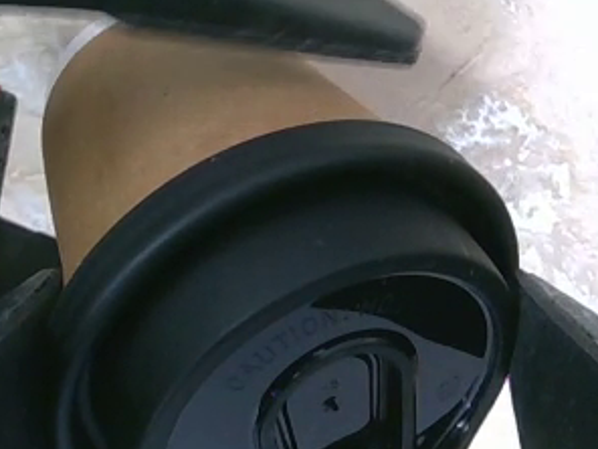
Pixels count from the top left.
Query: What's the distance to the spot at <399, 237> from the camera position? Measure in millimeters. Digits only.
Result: 114
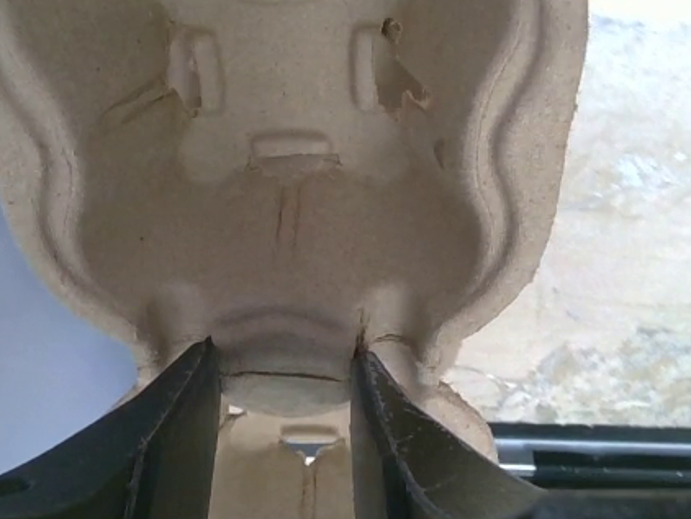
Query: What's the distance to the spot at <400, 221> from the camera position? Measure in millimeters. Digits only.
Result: 139
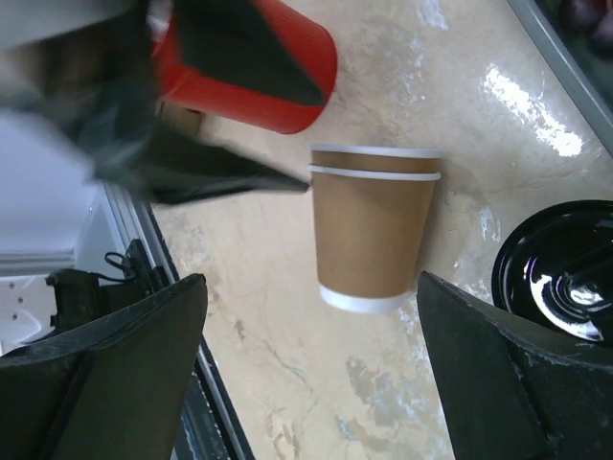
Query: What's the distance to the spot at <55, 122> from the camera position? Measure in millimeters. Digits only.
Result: 98
